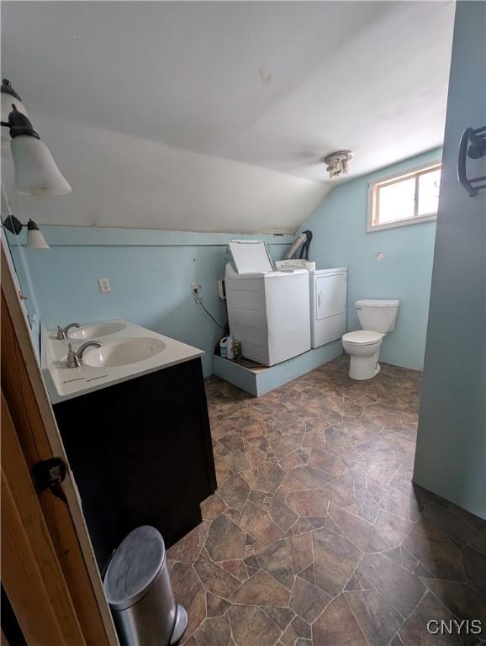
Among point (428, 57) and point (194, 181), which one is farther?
point (194, 181)

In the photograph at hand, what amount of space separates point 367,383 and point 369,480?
3.87ft

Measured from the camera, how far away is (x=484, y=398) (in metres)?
1.03

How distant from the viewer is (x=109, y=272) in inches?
84.6

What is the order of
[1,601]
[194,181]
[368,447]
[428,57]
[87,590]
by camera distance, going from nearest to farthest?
[1,601], [87,590], [428,57], [368,447], [194,181]

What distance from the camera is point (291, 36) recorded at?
39.4 inches

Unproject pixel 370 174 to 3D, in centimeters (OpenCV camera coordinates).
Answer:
(133, -155, 255)

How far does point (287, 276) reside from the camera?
238cm

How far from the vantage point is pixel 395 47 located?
3.61 feet

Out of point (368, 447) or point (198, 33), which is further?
point (368, 447)

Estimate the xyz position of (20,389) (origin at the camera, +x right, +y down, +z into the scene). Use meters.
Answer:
(-0.36, 0.11, 0.39)

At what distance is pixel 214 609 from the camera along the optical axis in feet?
2.96

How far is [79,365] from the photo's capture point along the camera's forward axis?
1.12 m

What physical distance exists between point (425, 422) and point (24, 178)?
190cm

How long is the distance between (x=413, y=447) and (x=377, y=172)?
2.53 metres

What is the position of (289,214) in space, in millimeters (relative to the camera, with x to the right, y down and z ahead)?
(582, -1348, 3035)

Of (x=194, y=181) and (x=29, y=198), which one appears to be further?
(x=194, y=181)

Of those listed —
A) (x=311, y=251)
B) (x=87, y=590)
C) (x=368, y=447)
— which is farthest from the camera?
(x=311, y=251)

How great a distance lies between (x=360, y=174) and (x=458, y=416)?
8.09 feet

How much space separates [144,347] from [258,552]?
118 centimetres

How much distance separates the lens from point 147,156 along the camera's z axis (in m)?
1.67

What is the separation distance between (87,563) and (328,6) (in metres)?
1.83

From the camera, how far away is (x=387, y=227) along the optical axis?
98.5 inches
